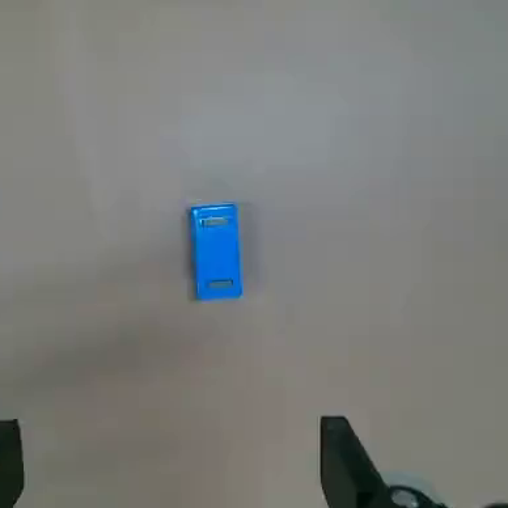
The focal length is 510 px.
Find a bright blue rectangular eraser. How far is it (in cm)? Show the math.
Position in the image: (215, 228)
Edge pixels: (213, 205), (218, 298)
Span in pixels = sqrt((218 - 213)^2 + (298 - 205)^2) = 93 px
Real span: about 10.6 cm
Distance from the camera = focal length * real span / span in pixels = 510 * 10.6 / 93 = 58.1 cm
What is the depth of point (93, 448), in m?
0.63
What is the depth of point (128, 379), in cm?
62.2
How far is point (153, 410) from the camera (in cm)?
62.8
